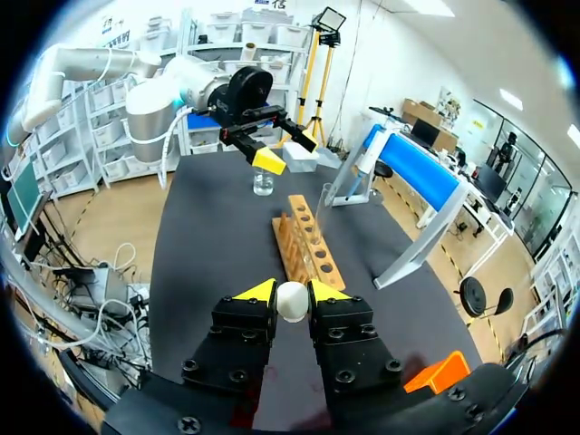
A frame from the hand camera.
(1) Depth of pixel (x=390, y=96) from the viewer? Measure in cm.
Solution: Around 244.9 cm.
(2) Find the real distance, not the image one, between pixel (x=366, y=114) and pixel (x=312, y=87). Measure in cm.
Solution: Around 79.9 cm.
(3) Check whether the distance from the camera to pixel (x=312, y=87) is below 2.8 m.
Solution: Yes.
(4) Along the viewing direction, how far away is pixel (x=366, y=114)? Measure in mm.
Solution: Around 2184 mm.
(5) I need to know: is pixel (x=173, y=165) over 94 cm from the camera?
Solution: Yes.
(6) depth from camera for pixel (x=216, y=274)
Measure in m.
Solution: Around 0.356 m.
